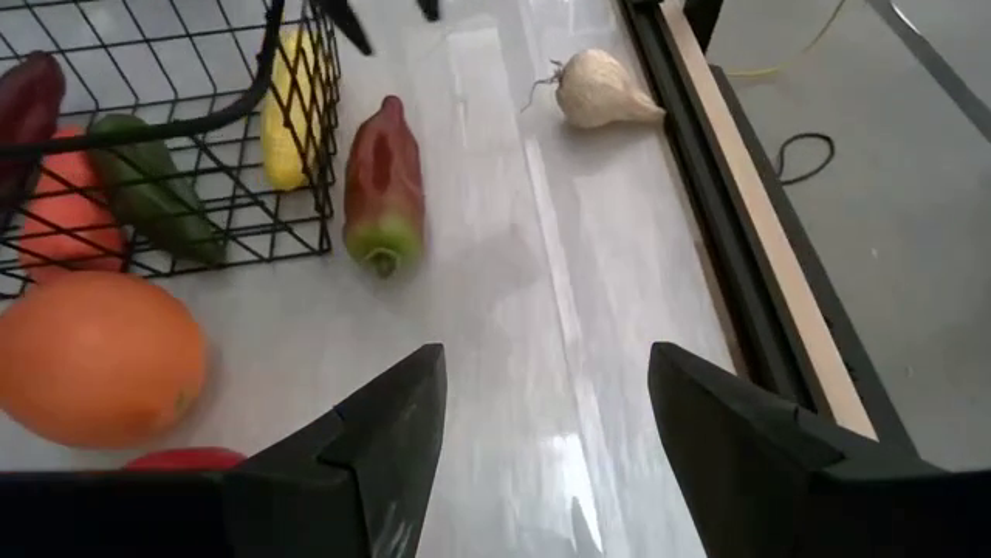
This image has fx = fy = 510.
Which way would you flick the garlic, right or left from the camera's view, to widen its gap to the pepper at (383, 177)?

Right

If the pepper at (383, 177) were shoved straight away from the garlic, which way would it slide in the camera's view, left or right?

Left

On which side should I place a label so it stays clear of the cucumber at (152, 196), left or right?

Right

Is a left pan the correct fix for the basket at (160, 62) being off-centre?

Yes

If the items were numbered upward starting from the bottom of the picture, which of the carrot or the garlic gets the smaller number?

The carrot

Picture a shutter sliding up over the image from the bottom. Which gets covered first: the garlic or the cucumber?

The cucumber

